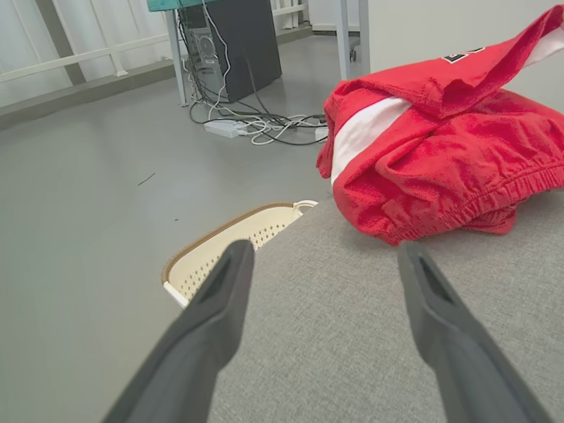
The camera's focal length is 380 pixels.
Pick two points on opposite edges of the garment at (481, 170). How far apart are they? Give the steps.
Real size ≈ 14.0 cm
Edges: (441, 57), (503, 233)
Apparent size = √((503 - 441)² + (233 - 57)²) = 187 px
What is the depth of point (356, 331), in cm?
23.5
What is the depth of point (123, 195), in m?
1.16
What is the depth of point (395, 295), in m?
0.25
